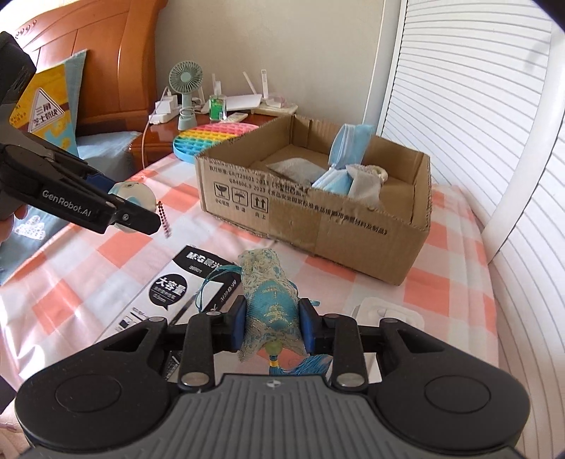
camera distance difference the spot at [64, 284] vs the spot at [462, 419]:
19.1 centimetres
camera distance difference the spot at [188, 225] vs the spot at [430, 206]:
7.8 centimetres
camera distance difference the spot at [418, 156] vs the spot at [173, 317]:
18.2 centimetres
the spot at [430, 206] distance from the spot at [187, 337]:
25.2 centimetres
distance camera to the spot at [187, 337]:
7.6 centimetres
the spot at [418, 156]–the spot at [462, 419] distance:
43.4 centimetres
